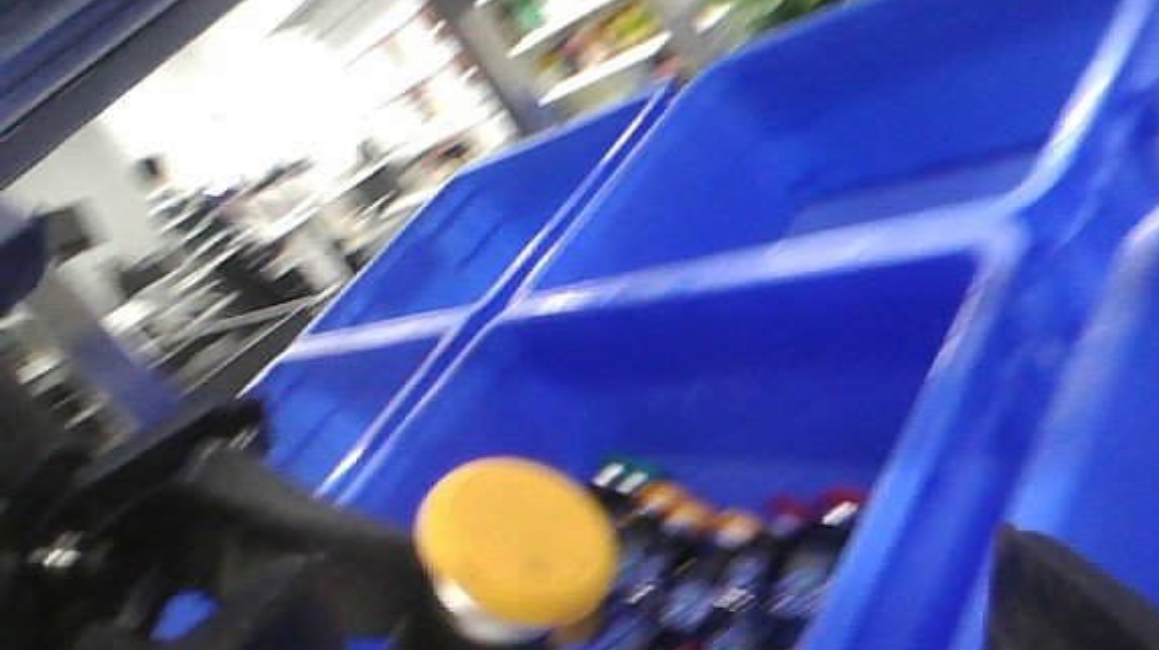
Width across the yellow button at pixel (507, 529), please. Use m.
0.04 metres
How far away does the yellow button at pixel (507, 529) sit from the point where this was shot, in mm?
191 millimetres
